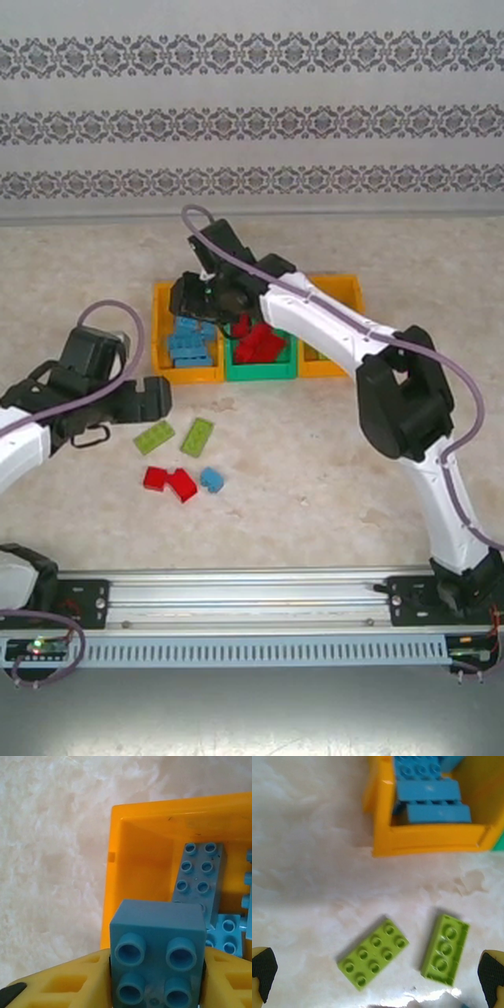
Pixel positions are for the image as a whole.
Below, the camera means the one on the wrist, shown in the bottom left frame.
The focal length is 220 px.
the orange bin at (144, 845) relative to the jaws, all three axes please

Left by 1cm; up by 2cm; forward by 9cm.

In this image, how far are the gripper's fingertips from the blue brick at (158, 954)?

2cm.

